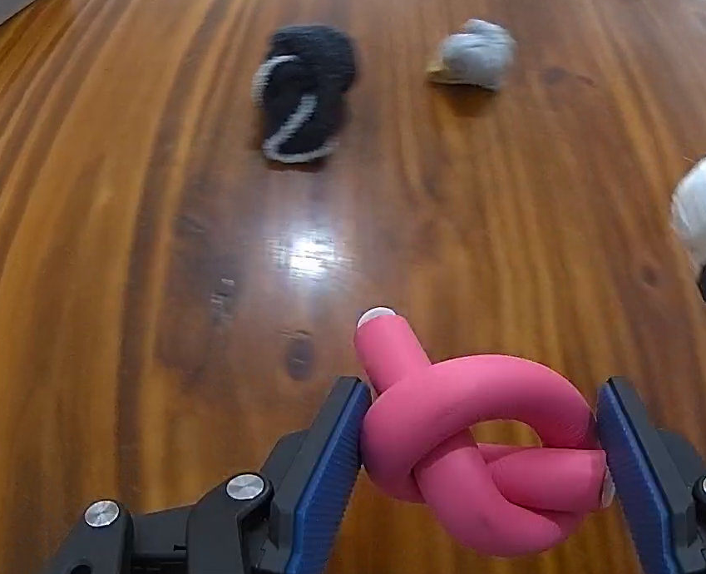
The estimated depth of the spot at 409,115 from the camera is 0.30 meters.
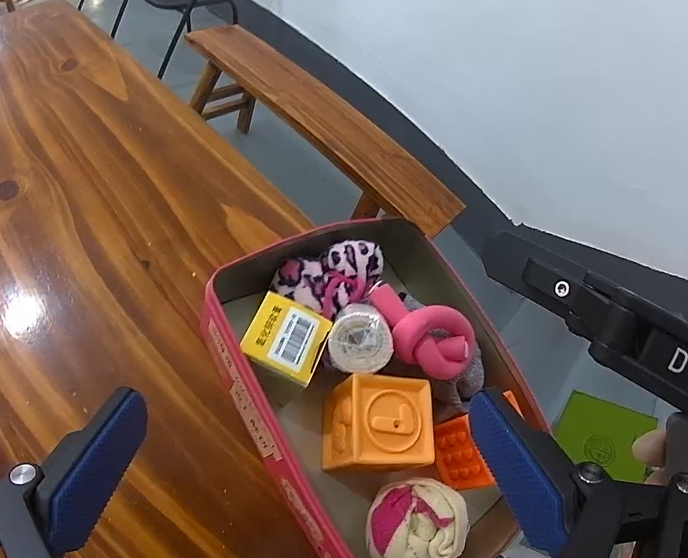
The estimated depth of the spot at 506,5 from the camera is 1.02 meters.
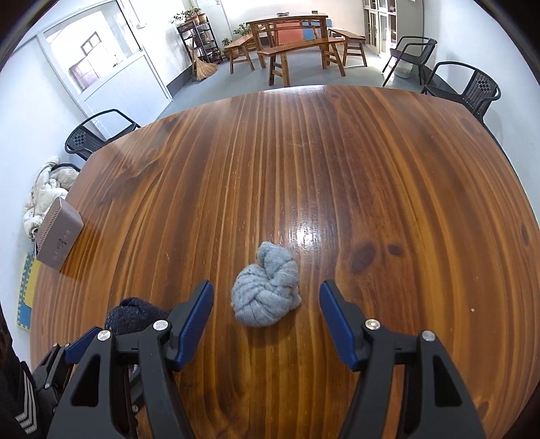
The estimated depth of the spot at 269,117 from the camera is 0.26 meters.
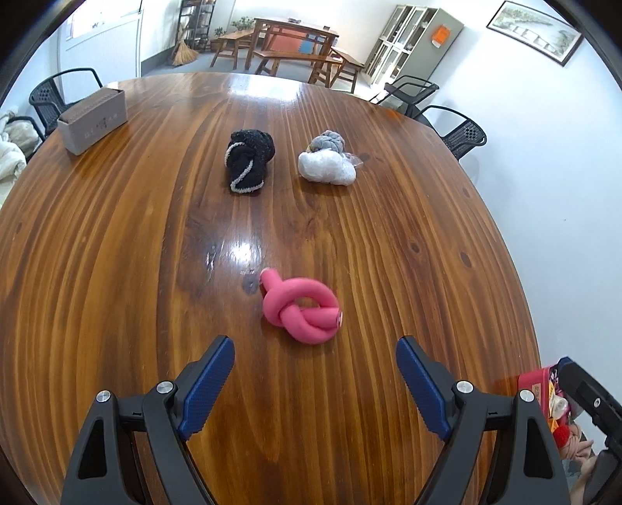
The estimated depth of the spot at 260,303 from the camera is 0.19 meters.
